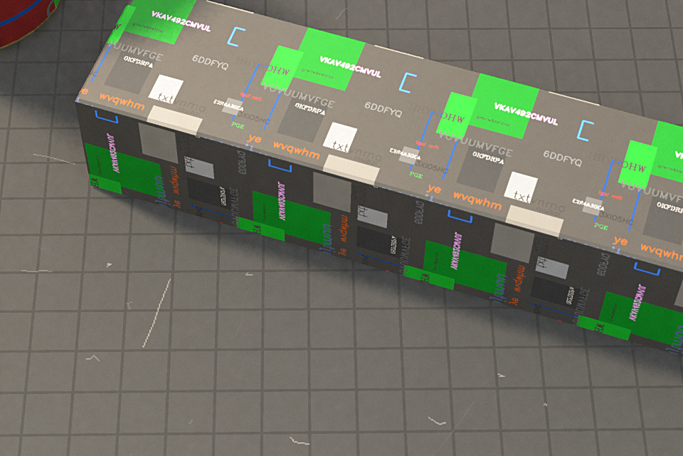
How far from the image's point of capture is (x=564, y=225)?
44.3 centimetres

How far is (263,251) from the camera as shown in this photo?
0.49 m

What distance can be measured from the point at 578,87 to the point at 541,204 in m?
0.09

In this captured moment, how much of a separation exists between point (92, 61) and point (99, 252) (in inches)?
2.84

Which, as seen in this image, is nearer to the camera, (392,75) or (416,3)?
(392,75)

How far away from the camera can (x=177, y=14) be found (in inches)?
18.98

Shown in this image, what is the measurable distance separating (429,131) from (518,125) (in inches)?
0.98

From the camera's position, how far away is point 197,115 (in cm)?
46.2

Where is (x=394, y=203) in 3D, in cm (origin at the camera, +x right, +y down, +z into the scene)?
(1.4, -0.7, 45.4)

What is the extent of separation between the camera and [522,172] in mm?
452

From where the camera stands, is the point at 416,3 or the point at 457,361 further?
the point at 416,3

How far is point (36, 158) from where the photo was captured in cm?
50.4

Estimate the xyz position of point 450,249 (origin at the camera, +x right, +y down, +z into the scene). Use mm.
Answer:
(30, 6, 463)

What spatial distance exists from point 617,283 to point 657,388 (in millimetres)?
35

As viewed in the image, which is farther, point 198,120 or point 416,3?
point 416,3

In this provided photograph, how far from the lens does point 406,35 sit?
53.4cm

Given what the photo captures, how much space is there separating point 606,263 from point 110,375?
0.14 meters

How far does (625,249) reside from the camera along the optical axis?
0.44 meters

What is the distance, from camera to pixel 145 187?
0.49 m

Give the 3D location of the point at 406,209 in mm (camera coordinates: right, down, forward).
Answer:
(18, -5, 454)
